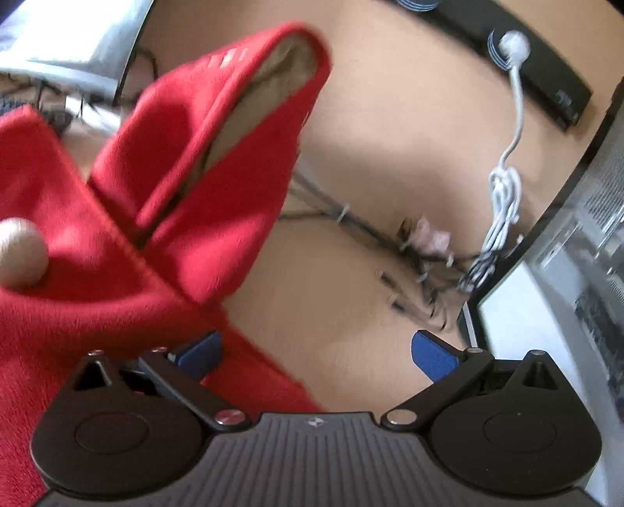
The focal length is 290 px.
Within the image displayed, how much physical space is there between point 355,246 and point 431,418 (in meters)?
0.310

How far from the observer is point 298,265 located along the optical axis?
299 millimetres

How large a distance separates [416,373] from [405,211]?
0.190m

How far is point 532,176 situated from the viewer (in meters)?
0.256

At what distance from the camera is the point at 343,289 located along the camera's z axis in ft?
0.992

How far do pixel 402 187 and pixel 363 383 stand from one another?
22.5cm

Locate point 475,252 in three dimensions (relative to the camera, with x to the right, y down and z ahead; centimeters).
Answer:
(20.3, -1.6, 32.7)

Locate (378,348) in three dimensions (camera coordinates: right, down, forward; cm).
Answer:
(6.0, 8.0, 26.4)

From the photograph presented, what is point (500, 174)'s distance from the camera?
272 millimetres

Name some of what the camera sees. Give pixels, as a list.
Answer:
- long black bar [546,74]

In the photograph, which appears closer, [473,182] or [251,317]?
[251,317]

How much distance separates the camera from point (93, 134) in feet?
1.009

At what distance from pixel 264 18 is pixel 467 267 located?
412 mm

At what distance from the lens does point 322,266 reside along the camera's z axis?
31.3cm

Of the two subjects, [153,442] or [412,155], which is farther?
[412,155]

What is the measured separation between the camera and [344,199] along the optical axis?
357mm

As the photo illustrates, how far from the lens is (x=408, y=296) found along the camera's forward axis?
332 millimetres

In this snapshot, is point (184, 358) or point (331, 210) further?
point (331, 210)
